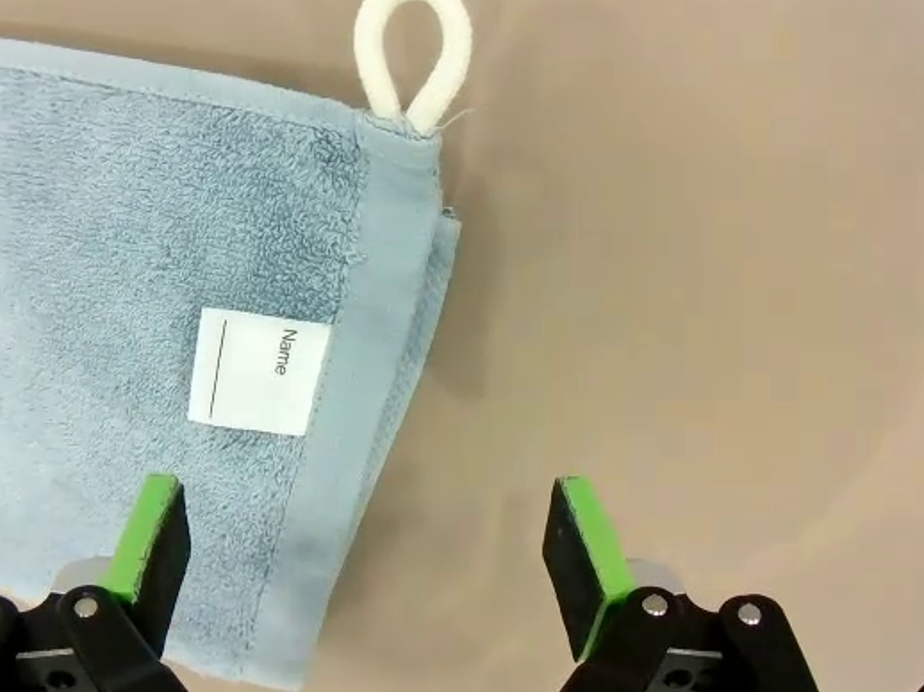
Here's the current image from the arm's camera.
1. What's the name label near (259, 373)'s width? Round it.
3 cm
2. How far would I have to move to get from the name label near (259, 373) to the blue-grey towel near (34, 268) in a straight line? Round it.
7 cm
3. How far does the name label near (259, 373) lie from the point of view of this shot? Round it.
17 cm
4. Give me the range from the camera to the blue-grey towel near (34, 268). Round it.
16 cm
